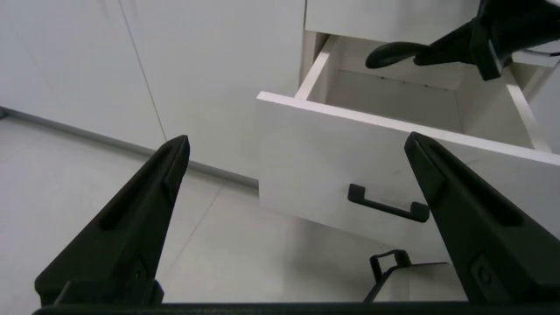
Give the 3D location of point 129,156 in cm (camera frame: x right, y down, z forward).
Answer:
(-51.6, -2.7, 96.0)

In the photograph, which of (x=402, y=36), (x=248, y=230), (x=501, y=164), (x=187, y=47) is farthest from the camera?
(x=248, y=230)

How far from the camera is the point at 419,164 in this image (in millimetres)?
122

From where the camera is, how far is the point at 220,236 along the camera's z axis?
772mm

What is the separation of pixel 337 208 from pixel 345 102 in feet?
0.992

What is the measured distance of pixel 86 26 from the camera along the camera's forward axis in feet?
2.112

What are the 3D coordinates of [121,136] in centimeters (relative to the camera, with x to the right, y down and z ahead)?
(-49.3, -8.4, 87.1)

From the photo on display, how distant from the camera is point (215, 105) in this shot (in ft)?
2.180

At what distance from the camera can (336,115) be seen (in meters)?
0.315

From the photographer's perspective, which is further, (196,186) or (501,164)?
(196,186)

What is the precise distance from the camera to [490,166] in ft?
0.951

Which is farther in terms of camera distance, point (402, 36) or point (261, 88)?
point (261, 88)

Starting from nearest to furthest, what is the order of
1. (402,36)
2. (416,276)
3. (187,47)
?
1. (402,36)
2. (187,47)
3. (416,276)

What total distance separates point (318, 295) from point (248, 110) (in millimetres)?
466

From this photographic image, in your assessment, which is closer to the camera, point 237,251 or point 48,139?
point 237,251

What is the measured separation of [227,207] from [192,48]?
443mm

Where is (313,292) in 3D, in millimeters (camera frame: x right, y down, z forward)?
(80, 308, 677)

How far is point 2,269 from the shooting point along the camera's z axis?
27.81 inches

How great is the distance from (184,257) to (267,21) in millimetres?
596

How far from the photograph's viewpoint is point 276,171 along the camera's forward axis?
40.6 centimetres

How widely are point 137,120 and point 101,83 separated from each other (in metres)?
0.129

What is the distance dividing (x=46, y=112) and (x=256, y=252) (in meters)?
0.840

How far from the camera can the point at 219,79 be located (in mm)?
613
